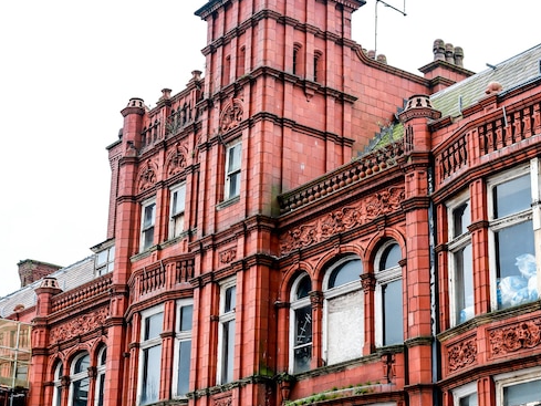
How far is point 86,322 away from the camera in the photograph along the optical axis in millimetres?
38620

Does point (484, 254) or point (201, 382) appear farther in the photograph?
point (201, 382)

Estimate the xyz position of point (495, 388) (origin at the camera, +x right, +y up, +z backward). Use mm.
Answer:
(4273, -3537, -22073)

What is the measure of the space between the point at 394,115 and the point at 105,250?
1529 cm

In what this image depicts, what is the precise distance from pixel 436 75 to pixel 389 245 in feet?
38.1

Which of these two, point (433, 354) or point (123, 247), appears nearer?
point (433, 354)

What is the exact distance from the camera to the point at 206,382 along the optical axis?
30.4m

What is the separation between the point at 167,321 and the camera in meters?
32.7

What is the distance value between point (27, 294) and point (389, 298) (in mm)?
29038

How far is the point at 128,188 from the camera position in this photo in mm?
37438

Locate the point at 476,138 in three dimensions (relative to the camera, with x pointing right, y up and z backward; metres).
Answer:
(4.25, 1.33, -23.96)

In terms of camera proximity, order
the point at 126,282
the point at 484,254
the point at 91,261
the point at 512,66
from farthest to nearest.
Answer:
the point at 91,261 → the point at 126,282 → the point at 512,66 → the point at 484,254

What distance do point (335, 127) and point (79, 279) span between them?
1850 cm

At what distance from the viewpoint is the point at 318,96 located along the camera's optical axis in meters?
33.3

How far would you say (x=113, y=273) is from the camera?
36692mm

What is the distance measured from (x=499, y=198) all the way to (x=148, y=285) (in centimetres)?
1376

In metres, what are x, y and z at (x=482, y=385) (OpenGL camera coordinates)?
(4.06, -3.49, -22.20)

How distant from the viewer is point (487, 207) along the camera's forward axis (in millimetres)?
23439

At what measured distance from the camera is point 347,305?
28162mm

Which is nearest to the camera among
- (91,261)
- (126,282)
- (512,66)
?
(512,66)

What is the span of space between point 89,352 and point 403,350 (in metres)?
15.5

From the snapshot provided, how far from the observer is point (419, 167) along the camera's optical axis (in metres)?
26.1

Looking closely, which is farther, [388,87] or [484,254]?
[388,87]
